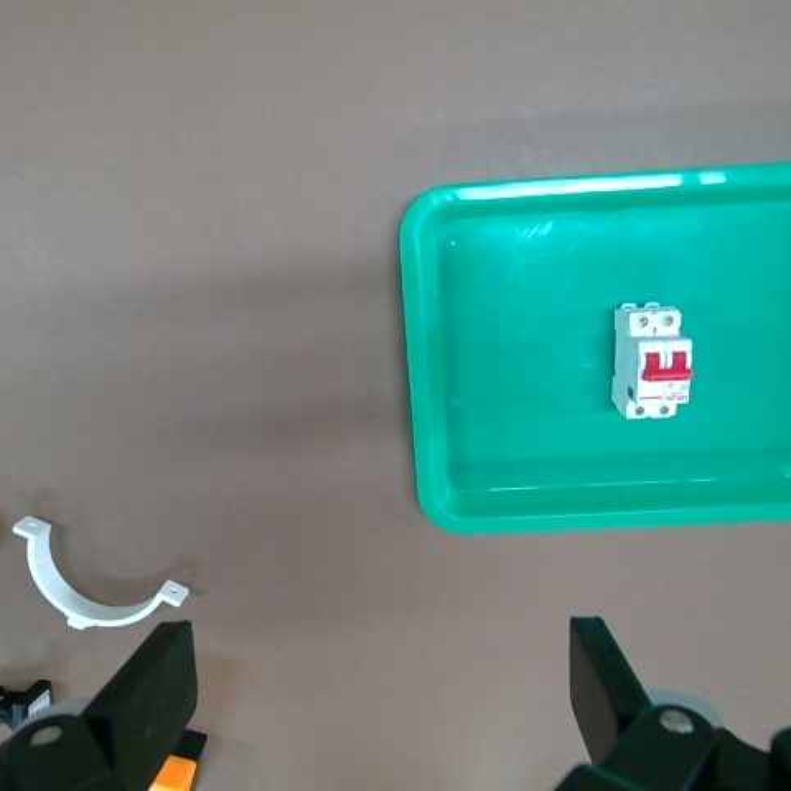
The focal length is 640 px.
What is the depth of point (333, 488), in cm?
52.7
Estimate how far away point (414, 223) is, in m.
0.444
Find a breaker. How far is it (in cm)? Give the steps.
Position in the image: (653, 353)
Opposite edges: (651, 302), (651, 417)
Size in pixels = 417 - 302 = 115 px
Actual size ~ 8.1 cm
Depth = focal length * actual size / size in pixels = 640 * 8.1 / 115 = 45.1 cm
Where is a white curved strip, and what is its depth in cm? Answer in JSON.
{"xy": [84, 613], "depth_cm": 55.1}
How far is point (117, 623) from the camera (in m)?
0.551
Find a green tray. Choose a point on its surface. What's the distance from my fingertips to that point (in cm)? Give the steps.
Where the fingertips would meet: pixel (382, 630), depth ~ 16.4 cm
Green tray: pixel (521, 271), depth ~ 47.4 cm
Forward = object depth - fingertip depth = 47.4 - 16.4 = 31.0 cm
Right of the fingertips ~ 8.3 cm
Down from the fingertips ~ -15.4 cm
Distance = sqrt(forward**2 + right**2 + down**2) = sqrt(31.0**2 + 8.3**2 + (-15.4)**2) = 35.6 cm
